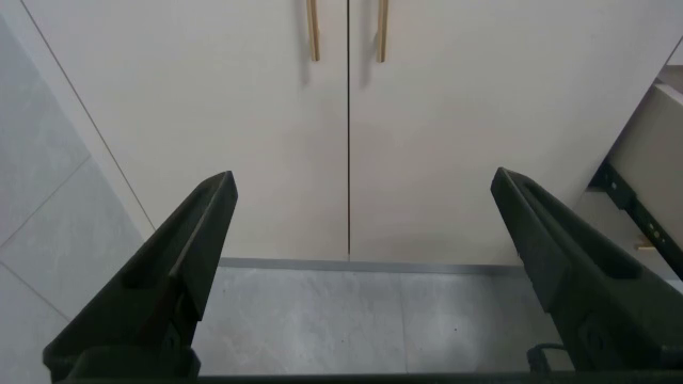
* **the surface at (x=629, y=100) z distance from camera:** 504 millimeters.
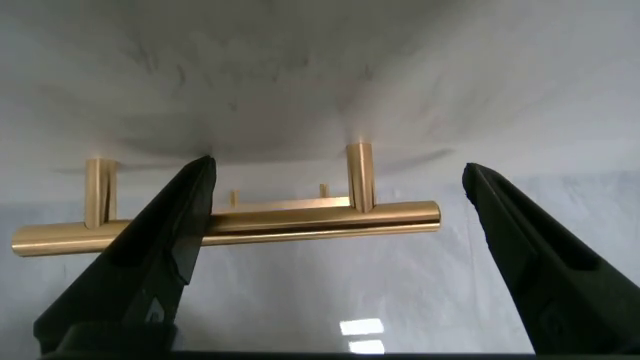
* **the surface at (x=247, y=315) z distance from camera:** 540 millimeters.
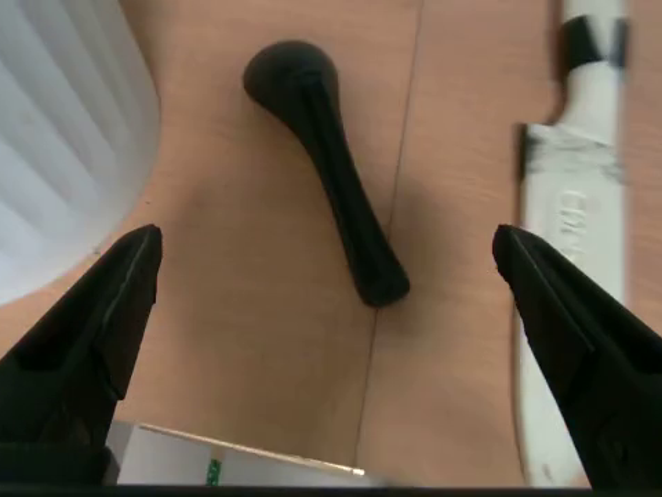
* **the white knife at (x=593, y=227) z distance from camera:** 242 millimeters.
